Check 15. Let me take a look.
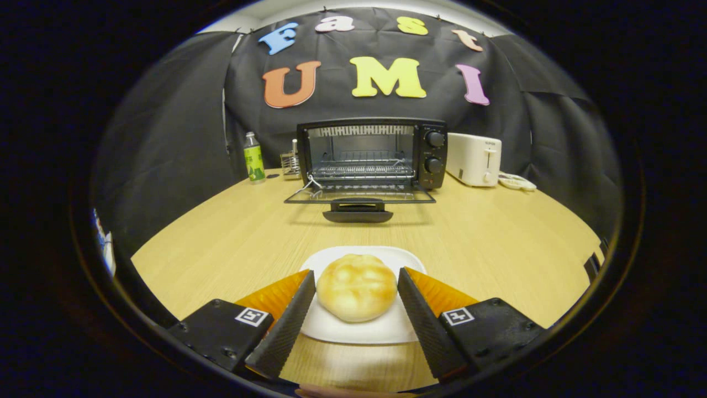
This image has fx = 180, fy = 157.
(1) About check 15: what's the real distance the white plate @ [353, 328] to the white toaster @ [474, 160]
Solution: The direct distance between the white plate @ [353, 328] and the white toaster @ [474, 160] works out to 49.9 cm.
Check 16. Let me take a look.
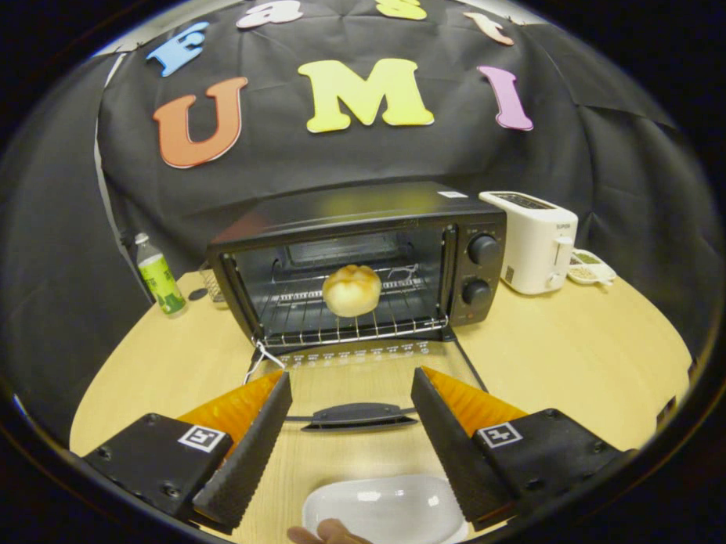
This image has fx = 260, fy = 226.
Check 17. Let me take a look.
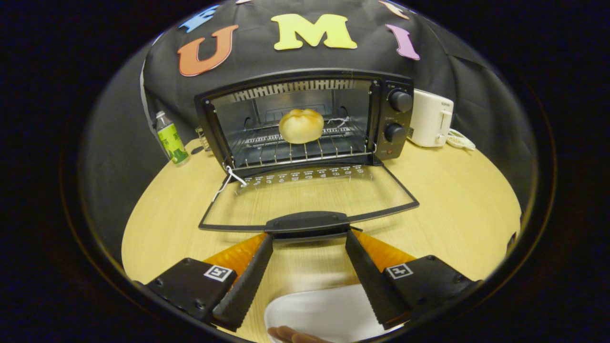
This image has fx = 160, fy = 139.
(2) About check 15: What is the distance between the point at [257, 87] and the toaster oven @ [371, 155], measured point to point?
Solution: Measured point to point, the point at [257, 87] and the toaster oven @ [371, 155] are 76.1 cm apart.
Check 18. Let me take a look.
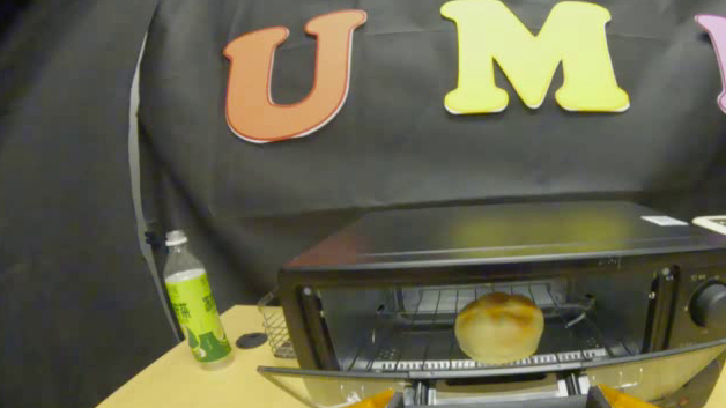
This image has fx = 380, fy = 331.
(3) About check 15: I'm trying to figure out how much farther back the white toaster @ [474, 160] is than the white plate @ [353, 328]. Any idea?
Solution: Measured from the camera, the white toaster @ [474, 160] sits behind the white plate @ [353, 328] by 28.3 cm.
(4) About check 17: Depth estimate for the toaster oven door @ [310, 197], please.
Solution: As far as I can tell, the toaster oven door @ [310, 197] is 24.2 cm from the camera.
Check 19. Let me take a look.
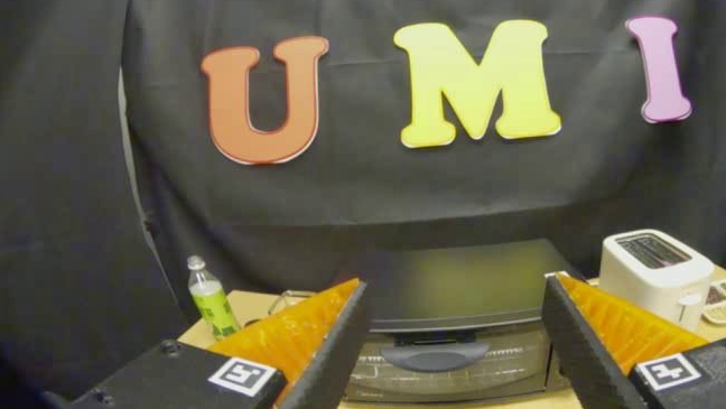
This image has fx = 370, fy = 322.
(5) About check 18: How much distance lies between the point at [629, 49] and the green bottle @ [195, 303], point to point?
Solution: The point at [629, 49] and the green bottle @ [195, 303] are 86.8 cm apart.
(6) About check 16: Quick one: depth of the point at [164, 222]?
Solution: The depth at the point at [164, 222] is 57.2 cm.
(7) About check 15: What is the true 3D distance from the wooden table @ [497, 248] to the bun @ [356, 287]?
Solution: The vector from the wooden table @ [497, 248] to the bun @ [356, 287] has a length of 22.8 cm.
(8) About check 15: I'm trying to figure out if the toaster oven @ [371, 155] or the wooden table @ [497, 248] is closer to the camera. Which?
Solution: Comparing the toaster oven @ [371, 155] with the wooden table @ [497, 248], the nearer to the camera is the wooden table.
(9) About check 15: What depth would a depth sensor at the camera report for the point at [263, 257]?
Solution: The distance from the camera to the point at [263, 257] is 21.5 cm.
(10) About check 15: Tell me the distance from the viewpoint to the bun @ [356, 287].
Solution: As far as I can tell, the bun @ [356, 287] is 12.4 cm from the camera.
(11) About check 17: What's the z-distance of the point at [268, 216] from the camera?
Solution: Along the camera's viewing axis, the point at [268, 216] is 21.5 cm out.
